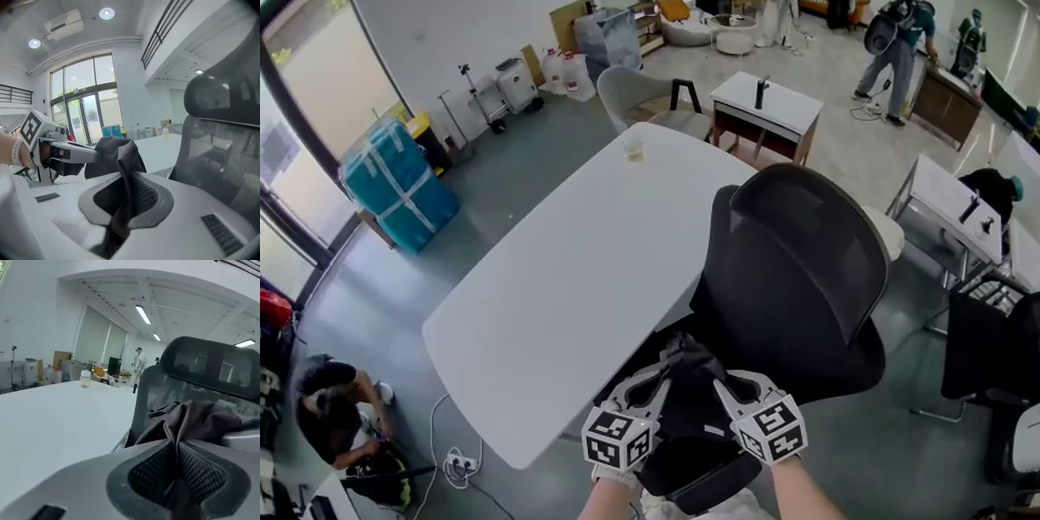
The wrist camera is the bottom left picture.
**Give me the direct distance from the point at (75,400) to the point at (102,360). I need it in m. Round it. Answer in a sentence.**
The distance of the point at (75,400) from the point at (102,360) is about 4.42 m.

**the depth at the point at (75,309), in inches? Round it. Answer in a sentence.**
Measured from the camera, the point at (75,309) is 108 in away.

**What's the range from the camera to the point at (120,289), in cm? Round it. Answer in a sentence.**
Relative to the camera, the point at (120,289) sits at a depth of 234 cm.

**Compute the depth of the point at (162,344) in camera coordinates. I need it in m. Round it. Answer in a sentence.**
In this image, the depth of the point at (162,344) is roughly 4.66 m.

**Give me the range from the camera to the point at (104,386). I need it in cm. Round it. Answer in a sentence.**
The point at (104,386) lies at roughly 94 cm from the camera.

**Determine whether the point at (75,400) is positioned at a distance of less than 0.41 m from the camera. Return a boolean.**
false

